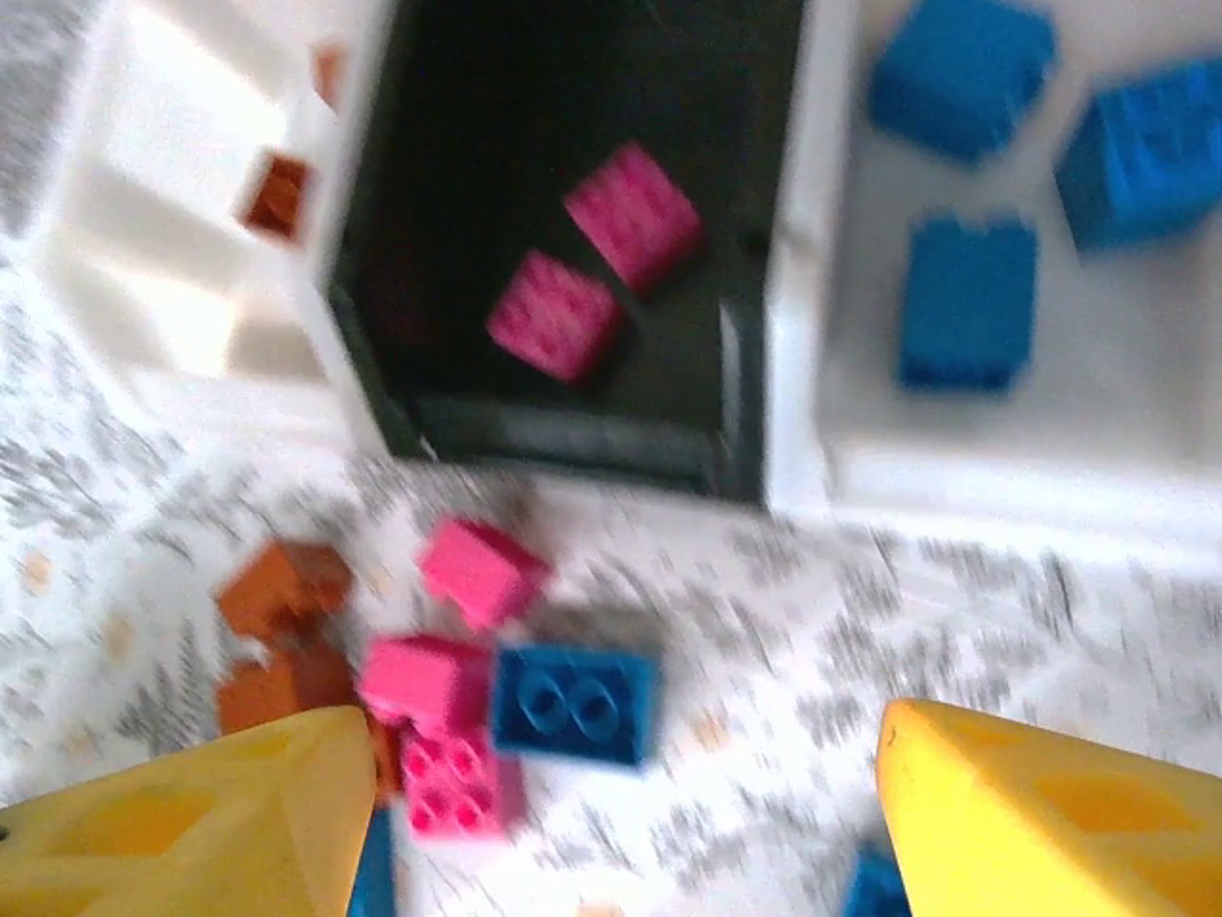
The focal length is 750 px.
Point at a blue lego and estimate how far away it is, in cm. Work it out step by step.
Location: (965, 65)
Edge pixels: (892, 40), (1034, 102)
Span in pixels = sqrt((1034 - 892)^2 + (102 - 40)^2) = 155 px
Actual span ≈ 4.5 cm
Distance from the camera = focal length * actual span / span in pixels = 750 * 4.5 / 155 = 21.8 cm
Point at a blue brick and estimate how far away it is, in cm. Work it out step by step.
Location: (566, 702)
Edge pixels: (493, 694), (654, 712)
Span in pixels = sqrt((654 - 493)^2 + (712 - 694)^2) = 162 px
Actual span ≈ 5.0 cm
Distance from the camera = focal length * actual span / span in pixels = 750 * 5.0 / 162 = 23.1 cm
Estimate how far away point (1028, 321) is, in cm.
18.8
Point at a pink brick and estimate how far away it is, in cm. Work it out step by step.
Location: (631, 209)
Edge pixels: (596, 172), (677, 264)
Span in pixels = sqrt((677 - 596)^2 + (264 - 172)^2) = 123 px
Actual span ≈ 4.0 cm
Distance from the camera = focal length * actual span / span in pixels = 750 * 4.0 / 123 = 24.4 cm
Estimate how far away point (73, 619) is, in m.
0.312
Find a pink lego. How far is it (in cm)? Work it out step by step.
Location: (472, 564)
Edge pixels: (434, 541), (527, 608)
Span in pixels = sqrt((527 - 434)^2 + (608 - 541)^2) = 115 px
Actual span ≈ 3.7 cm
Distance from the camera = focal length * actual span / span in pixels = 750 * 3.7 / 115 = 24.1 cm
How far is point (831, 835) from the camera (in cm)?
21.3
